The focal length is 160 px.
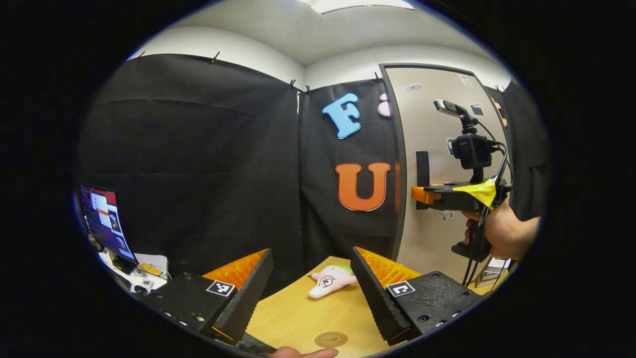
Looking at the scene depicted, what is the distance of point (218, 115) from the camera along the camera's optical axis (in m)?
0.610

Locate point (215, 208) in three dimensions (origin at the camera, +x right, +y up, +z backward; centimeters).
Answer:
(-46.5, -14.1, -61.8)

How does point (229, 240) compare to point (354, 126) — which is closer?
point (229, 240)

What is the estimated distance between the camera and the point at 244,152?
29.01 inches

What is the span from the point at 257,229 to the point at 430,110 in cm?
92.6

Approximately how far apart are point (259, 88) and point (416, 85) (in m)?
0.855

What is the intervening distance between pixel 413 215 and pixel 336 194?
24.03 inches

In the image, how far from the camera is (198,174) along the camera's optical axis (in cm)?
55.7

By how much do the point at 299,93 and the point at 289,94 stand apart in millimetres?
157

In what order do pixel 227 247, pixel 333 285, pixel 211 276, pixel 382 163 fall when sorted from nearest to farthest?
pixel 211 276
pixel 333 285
pixel 227 247
pixel 382 163

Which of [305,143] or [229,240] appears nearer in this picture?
[229,240]

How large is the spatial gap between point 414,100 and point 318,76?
1664mm

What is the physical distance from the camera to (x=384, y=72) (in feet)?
1.132

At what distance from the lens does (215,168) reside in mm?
626

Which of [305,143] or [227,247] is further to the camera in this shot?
[305,143]

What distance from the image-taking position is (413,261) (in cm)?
31.8

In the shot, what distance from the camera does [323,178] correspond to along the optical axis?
3.167ft

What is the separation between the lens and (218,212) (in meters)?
0.629

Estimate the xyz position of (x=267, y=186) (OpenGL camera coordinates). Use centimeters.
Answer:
(-26.9, -2.9, -83.6)

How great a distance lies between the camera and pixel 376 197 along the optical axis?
809mm

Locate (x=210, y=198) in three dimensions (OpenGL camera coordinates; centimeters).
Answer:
(-47.9, -8.8, -60.2)

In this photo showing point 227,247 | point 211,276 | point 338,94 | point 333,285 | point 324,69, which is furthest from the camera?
point 324,69

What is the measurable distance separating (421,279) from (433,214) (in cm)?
32.8
